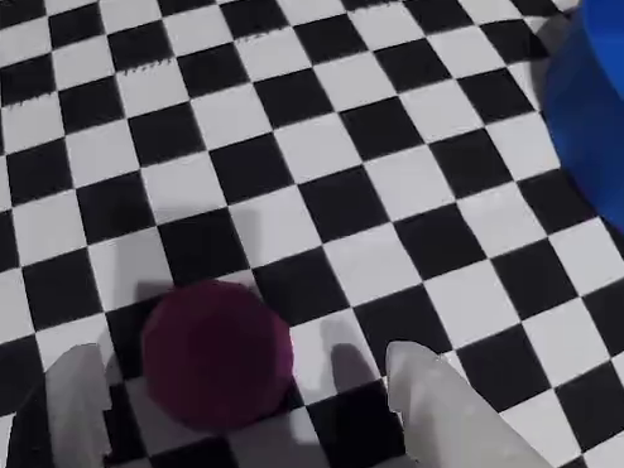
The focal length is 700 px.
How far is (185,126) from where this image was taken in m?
0.203

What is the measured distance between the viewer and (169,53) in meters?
0.218

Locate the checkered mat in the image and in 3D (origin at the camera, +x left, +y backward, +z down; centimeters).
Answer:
[291, 138], at (0.6, -20.2, -2.8)

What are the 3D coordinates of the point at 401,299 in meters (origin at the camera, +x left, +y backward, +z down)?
(-0.023, -0.178, 0.017)

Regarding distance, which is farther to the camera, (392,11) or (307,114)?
(392,11)

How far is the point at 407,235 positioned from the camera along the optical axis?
7.38 inches

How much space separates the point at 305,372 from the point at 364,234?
4.2cm

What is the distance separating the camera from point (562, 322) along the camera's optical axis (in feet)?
0.578

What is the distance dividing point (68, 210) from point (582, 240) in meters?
0.148

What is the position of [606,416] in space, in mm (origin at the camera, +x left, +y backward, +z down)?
(-78, -163, 48)

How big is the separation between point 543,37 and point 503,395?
131mm

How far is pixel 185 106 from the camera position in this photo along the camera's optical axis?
8.15 inches

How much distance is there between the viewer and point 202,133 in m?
0.202

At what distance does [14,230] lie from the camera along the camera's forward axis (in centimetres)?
18.3

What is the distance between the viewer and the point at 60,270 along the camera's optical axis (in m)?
0.178

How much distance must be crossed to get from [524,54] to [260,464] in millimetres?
158

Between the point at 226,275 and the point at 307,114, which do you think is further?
the point at 307,114

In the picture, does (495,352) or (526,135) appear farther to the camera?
(526,135)

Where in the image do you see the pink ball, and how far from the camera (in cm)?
[216, 353], 14.1 cm
